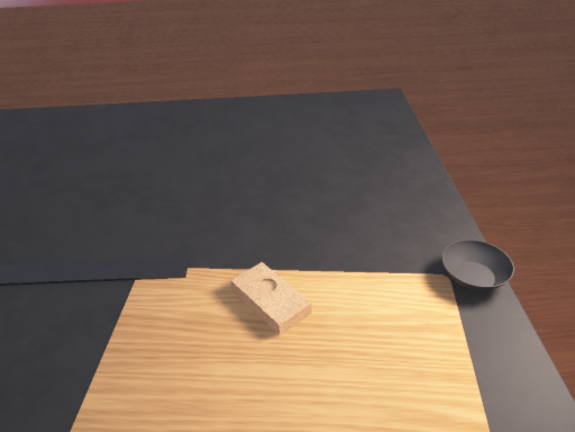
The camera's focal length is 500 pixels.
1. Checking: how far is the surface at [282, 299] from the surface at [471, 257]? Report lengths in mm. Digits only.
267
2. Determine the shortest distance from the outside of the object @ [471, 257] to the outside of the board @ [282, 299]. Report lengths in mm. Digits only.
179
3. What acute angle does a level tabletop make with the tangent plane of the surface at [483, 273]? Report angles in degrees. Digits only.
0
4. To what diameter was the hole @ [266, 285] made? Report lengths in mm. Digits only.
26
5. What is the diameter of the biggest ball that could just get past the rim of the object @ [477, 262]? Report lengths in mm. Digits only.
86
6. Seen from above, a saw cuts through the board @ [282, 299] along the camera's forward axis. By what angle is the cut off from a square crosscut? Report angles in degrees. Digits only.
50
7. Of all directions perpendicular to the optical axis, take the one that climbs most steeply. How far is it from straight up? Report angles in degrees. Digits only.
38
